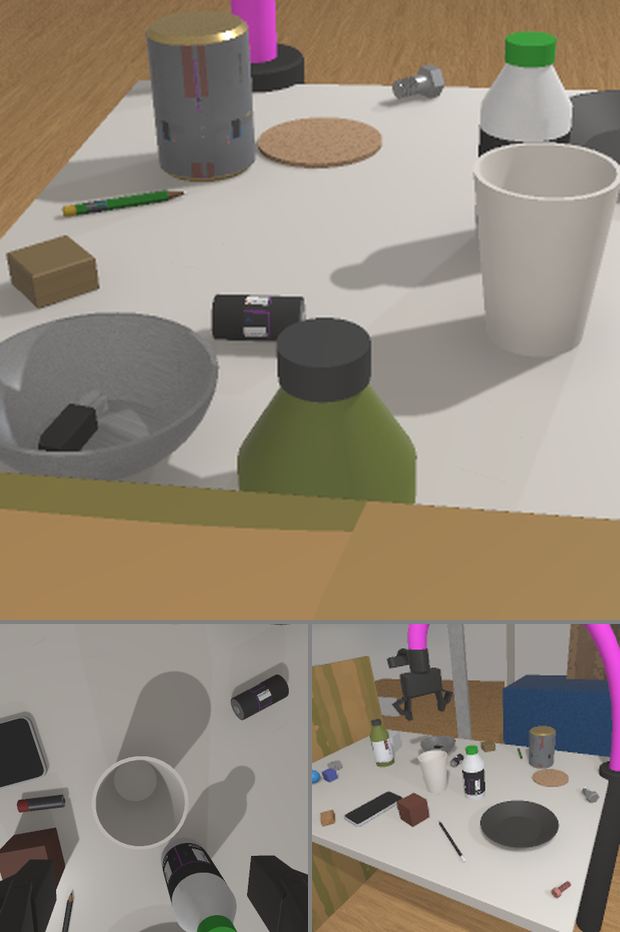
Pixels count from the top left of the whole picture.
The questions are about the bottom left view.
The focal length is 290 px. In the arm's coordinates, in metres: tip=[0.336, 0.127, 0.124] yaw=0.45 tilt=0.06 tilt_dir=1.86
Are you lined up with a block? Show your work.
Block: pixel (30, 850)
Going straight down, the gripper lands at: (133, 779)
Offset right in the image ≈ -0.104 m
Offset up in the image ≈ -0.062 m
Image right, in the arm's axes = (cos(yaw), sin(yaw)) = (cos(0.45), sin(0.45)) = (0.900, 0.435)
Image up, in the arm's axes = (-sin(yaw), cos(yaw)) = (-0.435, 0.900)
Move = offset right × image right + offset up × image up = -0.104 × (0.900, 0.435) + (-0.062) × (-0.435, 0.900) = (-0.067, -0.101) m
Goal = tip + move = (0.336, 0.127) + (-0.067, -0.101) = (0.269, 0.026) m
Distance to move = √((-0.067)² + (-0.101)²) = 0.121 m
Lined up (within 0.02 m)? 0.121 ≥ 0.02, so no
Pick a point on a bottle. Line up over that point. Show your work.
Bottle: pixel (197, 889)
Going straight down, the gripper lands at: (133, 779)
Offset right in the image ≈ 0.051 m
Offset up in the image ≈ -0.077 m
Image right, in the arm's axes = (cos(yaw), sin(yaw)) = (cos(0.45), sin(0.45)) = (0.900, 0.435)
Image up, in the arm's axes = (-sin(yaw), cos(yaw)) = (-0.435, 0.900)
Move = offset right × image right + offset up × image up = 0.051 × (0.900, 0.435) + (-0.077) × (-0.435, 0.900) = (0.079, -0.047) m
Goal = tip + move = (0.336, 0.127) + (0.079, -0.047) = (0.415, 0.080) m
Distance to move = √(0.079² + (-0.047)²) = 0.092 m
Already lined up (within 0.02 m)? 0.092 ≥ 0.02, so no
